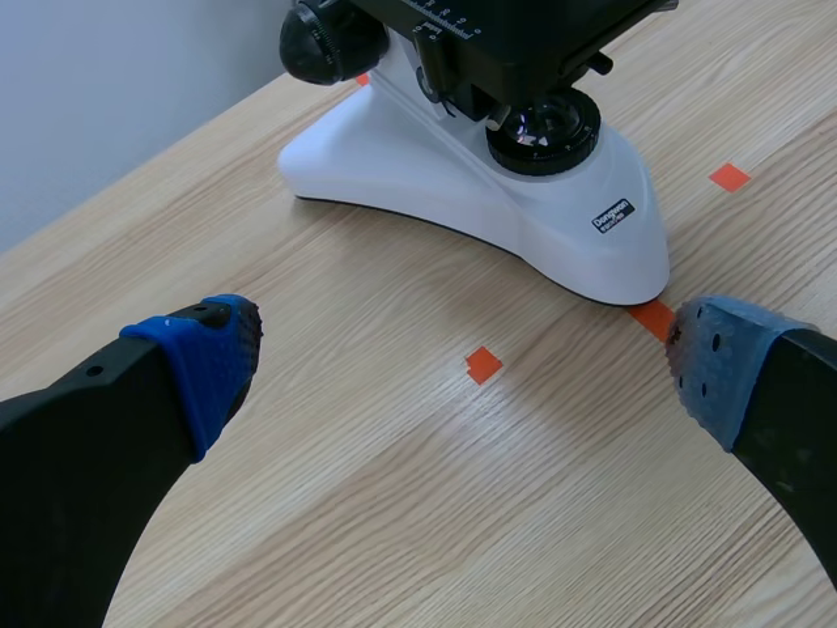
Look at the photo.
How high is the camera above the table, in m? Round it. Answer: 0.29 m
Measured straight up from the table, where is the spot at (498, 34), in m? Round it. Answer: 0.18 m
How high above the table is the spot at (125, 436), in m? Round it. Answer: 0.23 m
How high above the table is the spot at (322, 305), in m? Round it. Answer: 0.00 m
